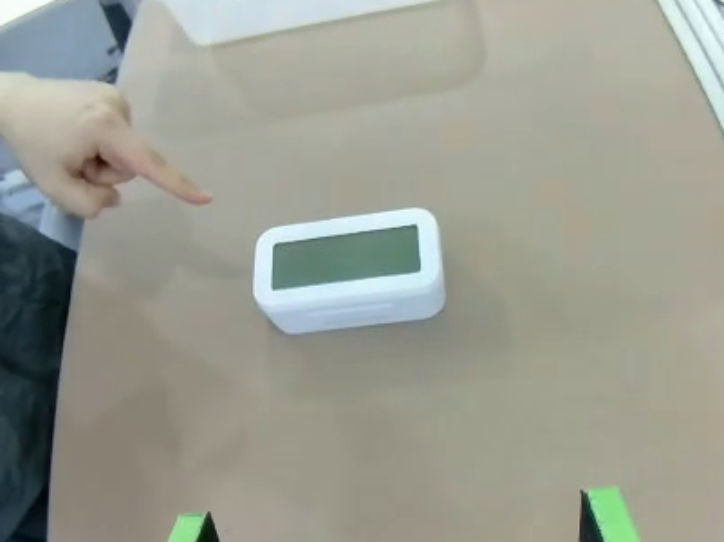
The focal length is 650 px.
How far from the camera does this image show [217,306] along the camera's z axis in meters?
0.527

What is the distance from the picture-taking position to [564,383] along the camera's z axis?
0.439 metres

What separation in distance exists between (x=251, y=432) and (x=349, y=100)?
320mm

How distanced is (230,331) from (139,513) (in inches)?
6.28

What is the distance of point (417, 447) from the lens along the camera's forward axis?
1.440 ft

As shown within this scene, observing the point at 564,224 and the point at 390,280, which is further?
the point at 564,224

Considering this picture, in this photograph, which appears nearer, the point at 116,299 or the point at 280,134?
the point at 116,299

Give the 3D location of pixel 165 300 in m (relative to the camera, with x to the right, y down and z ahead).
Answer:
(-0.167, 0.023, 0.540)

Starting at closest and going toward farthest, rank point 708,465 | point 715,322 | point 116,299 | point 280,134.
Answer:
point 708,465 → point 715,322 → point 116,299 → point 280,134

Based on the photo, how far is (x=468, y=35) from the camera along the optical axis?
625mm

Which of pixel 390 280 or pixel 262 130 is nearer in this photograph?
pixel 390 280

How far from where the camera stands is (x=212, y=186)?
0.591 metres

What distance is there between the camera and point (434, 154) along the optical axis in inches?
22.00

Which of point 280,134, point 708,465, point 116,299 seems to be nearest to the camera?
point 708,465

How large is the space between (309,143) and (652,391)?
36.2cm

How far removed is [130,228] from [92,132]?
0.583 ft

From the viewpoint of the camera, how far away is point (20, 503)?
0.583 meters

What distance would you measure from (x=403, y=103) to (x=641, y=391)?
330 mm

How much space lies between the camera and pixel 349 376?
47.4cm

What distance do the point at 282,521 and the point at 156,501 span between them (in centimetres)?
10.3

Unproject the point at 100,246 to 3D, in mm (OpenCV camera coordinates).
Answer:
(-246, -26, 585)

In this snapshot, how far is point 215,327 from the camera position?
517mm

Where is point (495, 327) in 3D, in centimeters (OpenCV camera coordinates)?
(9.7, 4.1, 47.1)
